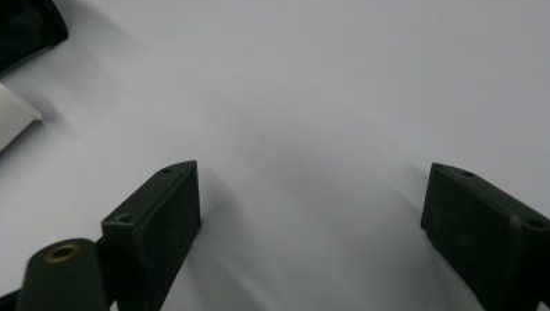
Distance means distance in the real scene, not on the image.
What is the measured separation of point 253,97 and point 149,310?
0.294ft

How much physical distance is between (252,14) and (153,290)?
0.456 ft

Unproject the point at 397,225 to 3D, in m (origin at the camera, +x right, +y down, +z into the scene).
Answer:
(0.042, 0.024, 0.101)

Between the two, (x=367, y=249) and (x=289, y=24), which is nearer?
(x=367, y=249)

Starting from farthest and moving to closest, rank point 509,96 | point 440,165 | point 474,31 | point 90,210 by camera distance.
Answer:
1. point 474,31
2. point 509,96
3. point 90,210
4. point 440,165

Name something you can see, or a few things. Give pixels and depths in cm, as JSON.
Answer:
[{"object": "case", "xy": [20, 25], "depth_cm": 13.1}]

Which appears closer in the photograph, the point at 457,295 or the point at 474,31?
the point at 457,295

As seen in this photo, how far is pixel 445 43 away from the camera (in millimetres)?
144

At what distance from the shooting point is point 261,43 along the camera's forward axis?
0.146 meters

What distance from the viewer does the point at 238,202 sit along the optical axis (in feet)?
0.350

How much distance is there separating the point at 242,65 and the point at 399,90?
0.071 m

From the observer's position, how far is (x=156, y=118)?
12.5 cm

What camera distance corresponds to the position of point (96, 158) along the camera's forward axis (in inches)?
4.58

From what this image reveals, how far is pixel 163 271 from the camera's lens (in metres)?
0.067

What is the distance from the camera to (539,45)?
142 mm

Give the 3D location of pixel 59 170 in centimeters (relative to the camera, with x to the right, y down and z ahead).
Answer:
(-8.1, 0.5, 11.5)

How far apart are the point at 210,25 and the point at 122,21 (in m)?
0.046

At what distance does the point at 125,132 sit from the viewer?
0.122 m
